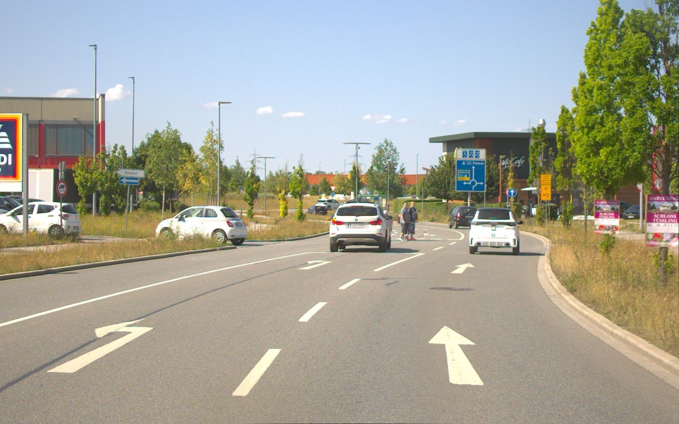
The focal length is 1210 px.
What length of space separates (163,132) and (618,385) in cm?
5312

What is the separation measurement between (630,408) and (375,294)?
1092 centimetres

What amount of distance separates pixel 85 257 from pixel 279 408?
22110 mm

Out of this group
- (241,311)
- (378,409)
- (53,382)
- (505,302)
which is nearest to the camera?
(378,409)

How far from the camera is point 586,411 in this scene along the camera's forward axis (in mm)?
9044

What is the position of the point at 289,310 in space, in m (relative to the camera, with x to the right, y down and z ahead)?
(-0.66, 1.42, 16.88)

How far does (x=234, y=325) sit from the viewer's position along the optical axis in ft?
47.5

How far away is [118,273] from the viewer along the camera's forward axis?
26.2m

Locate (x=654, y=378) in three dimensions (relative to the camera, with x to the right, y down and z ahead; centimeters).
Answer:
(283, 152, 1082)

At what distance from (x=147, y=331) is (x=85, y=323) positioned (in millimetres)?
1216

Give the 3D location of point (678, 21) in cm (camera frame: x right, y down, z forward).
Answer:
(545, -296, 1938)

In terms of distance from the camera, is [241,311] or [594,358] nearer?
[594,358]

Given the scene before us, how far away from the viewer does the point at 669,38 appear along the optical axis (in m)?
19.4

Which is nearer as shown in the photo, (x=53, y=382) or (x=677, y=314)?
(x=53, y=382)

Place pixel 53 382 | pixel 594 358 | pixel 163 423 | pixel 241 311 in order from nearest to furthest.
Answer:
pixel 163 423
pixel 53 382
pixel 594 358
pixel 241 311

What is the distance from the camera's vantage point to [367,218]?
1460 inches

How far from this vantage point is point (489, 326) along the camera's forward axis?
15.2 metres

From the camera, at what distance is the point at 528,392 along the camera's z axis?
9.91m

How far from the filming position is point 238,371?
35.0 ft

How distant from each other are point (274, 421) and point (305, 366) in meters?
2.70

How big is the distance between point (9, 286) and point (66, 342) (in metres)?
9.85

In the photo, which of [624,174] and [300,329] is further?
[624,174]

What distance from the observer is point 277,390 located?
9753 millimetres
